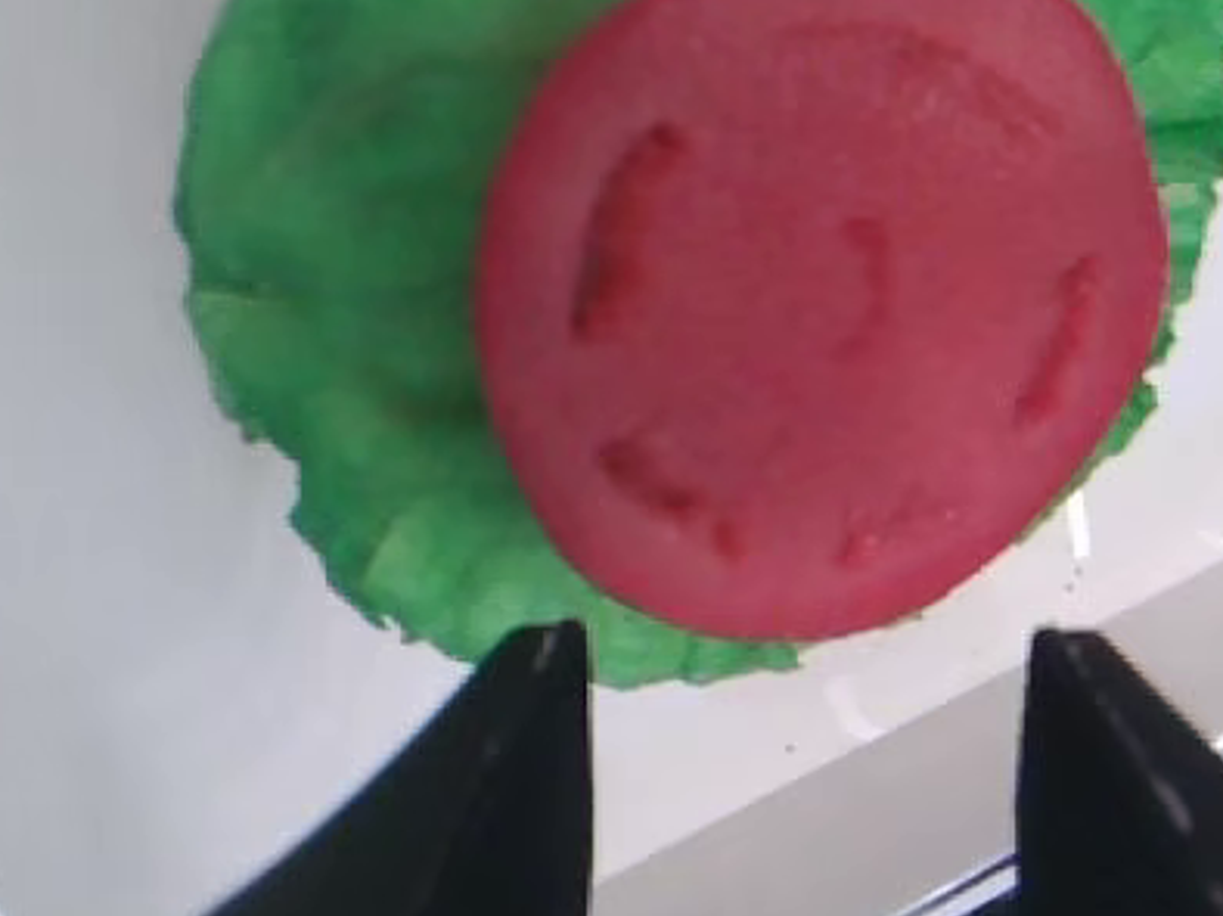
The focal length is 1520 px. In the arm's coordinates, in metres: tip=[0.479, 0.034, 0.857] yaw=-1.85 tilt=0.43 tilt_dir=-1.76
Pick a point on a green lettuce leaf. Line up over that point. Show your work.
Green lettuce leaf: at (392, 69)
Going straight down, the gripper lands at: (635, 482)
Gap right in the image ≈ -0.019 m
Gap up in the image ≈ 0.044 m
Image right, in the arm's axes = (cos(yaw), sin(yaw)) = (cos(-1.85), sin(-1.85)) = (-0.276, -0.961)
Image up, in the arm's axes = (-sin(yaw), cos(yaw)) = (0.961, -0.276)
Move = gap right · image right + gap up · image up = -0.019 · (-0.276, -0.961) + 0.044 · (0.961, -0.276) = (0.048, 0.006) m
Target = tip + move = (0.479, 0.034) + (0.048, 0.006) = (0.527, 0.040) m
Distance to move = √(0.048² + 0.006²) = 0.048 m
Lined up to begin with (within 0.02 m)? 0.048 ≥ 0.02, so no
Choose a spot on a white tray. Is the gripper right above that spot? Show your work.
White tray: at (51, 284)
Going straight down, the gripper lands at: (635, 482)
Gap right in the image ≈ -0.052 m
Gap up in the image ≈ 0.021 m
Image right, in the arm's axes = (cos(yaw), sin(yaw)) = (cos(-1.85), sin(-1.85)) = (-0.276, -0.961)
Image up, in the arm's axes = (-sin(yaw), cos(yaw)) = (0.961, -0.276)
Move = gap right · image right + gap up · image up = -0.052 · (-0.276, -0.961) + 0.021 · (0.961, -0.276) = (0.035, 0.044) m
Target = tip + move = (0.479, 0.034) + (0.035, 0.044) = (0.514, 0.078) m
Distance to move = √(0.035² + 0.044²) = 0.056 m
Lined up (within 0.02 m)? 0.056 ≥ 0.02, so no
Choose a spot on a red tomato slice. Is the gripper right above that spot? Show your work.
Red tomato slice: at (827, 268)
Going straight down, the gripper lands at: (635, 482)
Gap right in the image ≈ 0.021 m
Gap up in the image ≈ 0.022 m
Image right, in the arm's axes = (cos(yaw), sin(yaw)) = (cos(-1.85), sin(-1.85)) = (-0.276, -0.961)
Image up, in the arm's axes = (-sin(yaw), cos(yaw)) = (0.961, -0.276)
Move = gap right · image right + gap up · image up = 0.021 · (-0.276, -0.961) + 0.022 · (0.961, -0.276) = (0.015, -0.026) m
Target = tip + move = (0.479, 0.034) + (0.015, -0.026) = (0.494, 0.008) m
Distance to move = √(0.015² + (-0.026)²) = 0.030 m
Lined up (within 0.02 m)? 0.030 ≥ 0.02, so no
